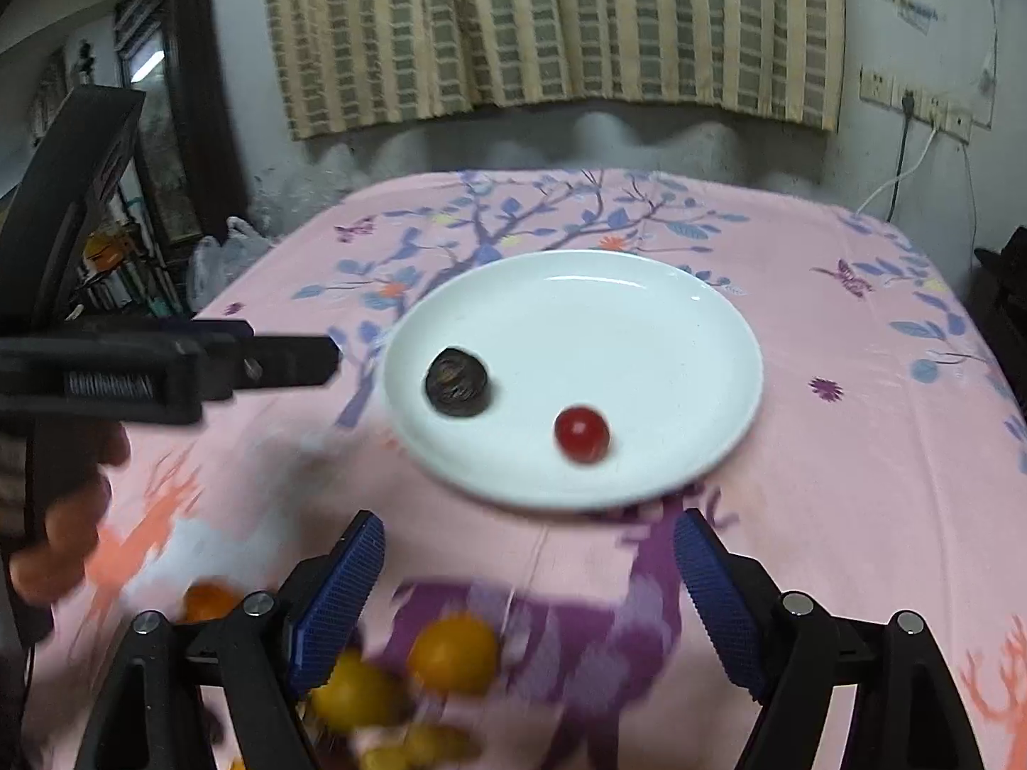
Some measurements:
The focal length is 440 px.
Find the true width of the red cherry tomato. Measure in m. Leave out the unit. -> 0.029
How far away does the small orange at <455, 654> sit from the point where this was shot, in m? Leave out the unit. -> 0.154
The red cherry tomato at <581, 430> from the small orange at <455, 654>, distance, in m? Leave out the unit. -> 0.129
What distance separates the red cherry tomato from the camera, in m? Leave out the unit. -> 0.231
